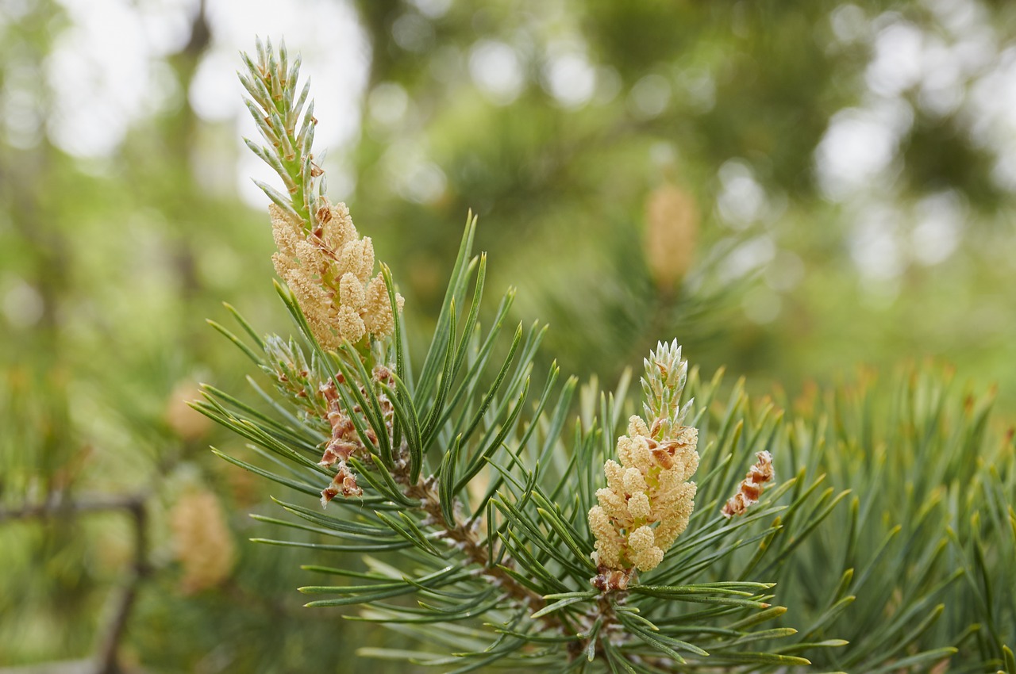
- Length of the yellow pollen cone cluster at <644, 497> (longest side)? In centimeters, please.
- My estimate is 2.9 cm.
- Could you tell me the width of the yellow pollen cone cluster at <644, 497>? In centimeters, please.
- It measures about 1.7 cm.
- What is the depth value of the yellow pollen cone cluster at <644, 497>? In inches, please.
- Close to 5.9 in.
